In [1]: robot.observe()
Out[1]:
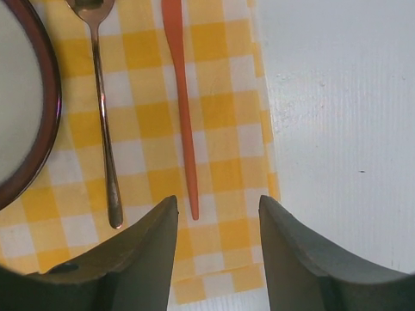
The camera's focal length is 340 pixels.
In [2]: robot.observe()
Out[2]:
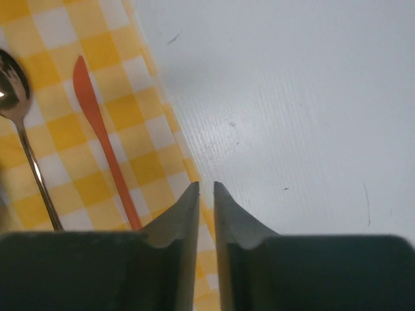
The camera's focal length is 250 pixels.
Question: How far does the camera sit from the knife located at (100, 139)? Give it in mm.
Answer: Looks like 209 millimetres.

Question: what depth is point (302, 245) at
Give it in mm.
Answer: Close to 32 millimetres.

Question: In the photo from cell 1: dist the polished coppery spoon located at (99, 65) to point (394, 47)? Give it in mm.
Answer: It comes to 228 millimetres.

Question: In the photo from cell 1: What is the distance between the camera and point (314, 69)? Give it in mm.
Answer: Approximately 261 millimetres.

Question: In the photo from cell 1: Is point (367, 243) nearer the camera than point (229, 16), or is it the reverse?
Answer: Point (229, 16) is the nearer one.

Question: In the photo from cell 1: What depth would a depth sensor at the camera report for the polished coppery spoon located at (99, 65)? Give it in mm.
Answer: I'd estimate 244 millimetres.

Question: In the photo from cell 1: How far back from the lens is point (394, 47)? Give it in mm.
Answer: I'd say 262 millimetres.

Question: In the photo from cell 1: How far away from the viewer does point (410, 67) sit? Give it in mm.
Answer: Roughly 266 millimetres from the viewpoint.

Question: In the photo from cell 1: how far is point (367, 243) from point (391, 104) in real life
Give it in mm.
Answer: roughly 123 millimetres

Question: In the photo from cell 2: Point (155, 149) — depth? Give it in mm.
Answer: Depth: 219 millimetres.

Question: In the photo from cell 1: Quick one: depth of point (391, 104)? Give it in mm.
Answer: It's about 271 millimetres away.

